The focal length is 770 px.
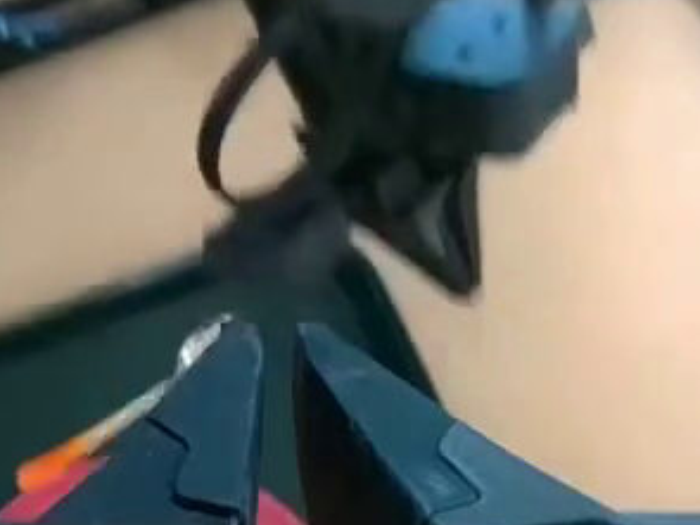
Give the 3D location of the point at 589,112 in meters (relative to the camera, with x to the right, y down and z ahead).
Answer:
(0.170, -0.109, 0.589)

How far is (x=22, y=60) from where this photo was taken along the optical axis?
0.617 meters

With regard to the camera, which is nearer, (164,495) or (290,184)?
(164,495)

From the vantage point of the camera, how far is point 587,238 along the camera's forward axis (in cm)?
54.7

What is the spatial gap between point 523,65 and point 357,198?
0.266 feet

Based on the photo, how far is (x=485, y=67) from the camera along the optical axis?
0.883ft

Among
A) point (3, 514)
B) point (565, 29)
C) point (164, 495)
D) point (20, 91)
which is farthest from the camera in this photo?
point (20, 91)

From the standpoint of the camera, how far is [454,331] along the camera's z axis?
521 millimetres

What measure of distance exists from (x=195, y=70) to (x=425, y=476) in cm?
59.3

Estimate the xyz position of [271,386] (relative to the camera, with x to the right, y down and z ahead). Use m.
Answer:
(-0.052, 0.079, 0.502)

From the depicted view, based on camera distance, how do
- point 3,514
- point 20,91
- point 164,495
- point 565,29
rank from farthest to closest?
point 20,91 → point 3,514 → point 565,29 → point 164,495

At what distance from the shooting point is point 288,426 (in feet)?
1.611

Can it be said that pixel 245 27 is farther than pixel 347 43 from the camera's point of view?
Yes

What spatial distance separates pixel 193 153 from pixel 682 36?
37.6 centimetres

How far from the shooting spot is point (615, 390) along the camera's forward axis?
0.504m

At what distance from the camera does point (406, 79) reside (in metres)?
0.285

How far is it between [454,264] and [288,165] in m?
0.251

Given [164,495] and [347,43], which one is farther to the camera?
[347,43]

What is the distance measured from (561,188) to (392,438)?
1.685 feet

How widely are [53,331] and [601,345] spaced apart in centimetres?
35.9

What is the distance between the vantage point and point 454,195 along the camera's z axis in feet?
1.109

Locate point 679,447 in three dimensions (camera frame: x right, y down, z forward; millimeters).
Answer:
(189, 107, 491)

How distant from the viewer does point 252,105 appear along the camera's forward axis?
60.3 cm
